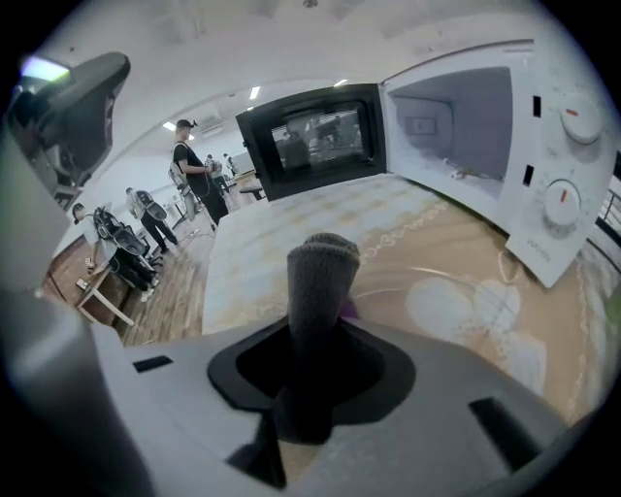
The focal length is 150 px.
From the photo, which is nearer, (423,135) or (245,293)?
(245,293)

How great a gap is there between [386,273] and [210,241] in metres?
2.75

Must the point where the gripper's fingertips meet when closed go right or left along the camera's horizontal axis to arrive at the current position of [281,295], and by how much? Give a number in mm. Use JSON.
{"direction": "left", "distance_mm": 27}

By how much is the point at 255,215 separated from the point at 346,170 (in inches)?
10.79

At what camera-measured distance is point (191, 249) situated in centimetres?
216.8

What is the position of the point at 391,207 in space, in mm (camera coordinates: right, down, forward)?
(147, -69, 245)

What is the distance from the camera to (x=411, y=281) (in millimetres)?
132

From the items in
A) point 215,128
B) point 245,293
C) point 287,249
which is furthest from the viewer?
point 215,128

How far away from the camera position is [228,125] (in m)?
4.88

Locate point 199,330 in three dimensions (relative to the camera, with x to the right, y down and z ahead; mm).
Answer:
(-965, 740, 966)

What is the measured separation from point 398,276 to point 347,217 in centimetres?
13.9

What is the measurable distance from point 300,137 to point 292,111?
6.6cm

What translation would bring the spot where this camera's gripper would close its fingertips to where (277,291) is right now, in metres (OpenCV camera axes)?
(-0.034, 0.002, 0.058)

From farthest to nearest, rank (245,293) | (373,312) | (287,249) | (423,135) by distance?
(423,135), (287,249), (245,293), (373,312)

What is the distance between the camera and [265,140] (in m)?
0.30

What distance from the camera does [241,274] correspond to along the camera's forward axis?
20.4cm

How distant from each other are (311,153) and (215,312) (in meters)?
0.39

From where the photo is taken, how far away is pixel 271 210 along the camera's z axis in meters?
0.36

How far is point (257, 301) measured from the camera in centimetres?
16.0

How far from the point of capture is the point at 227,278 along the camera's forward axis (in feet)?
0.67

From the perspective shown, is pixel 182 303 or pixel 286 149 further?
pixel 182 303

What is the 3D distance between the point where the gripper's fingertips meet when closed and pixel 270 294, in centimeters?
7.1

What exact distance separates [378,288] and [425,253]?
0.08 m

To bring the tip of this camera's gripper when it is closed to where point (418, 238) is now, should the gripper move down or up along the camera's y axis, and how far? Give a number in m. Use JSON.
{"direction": "up", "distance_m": 0.061}

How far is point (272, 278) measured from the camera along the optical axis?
184mm

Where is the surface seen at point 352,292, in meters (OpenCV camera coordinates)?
(0.042, 0.049, 0.141)

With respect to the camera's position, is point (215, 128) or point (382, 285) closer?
point (382, 285)
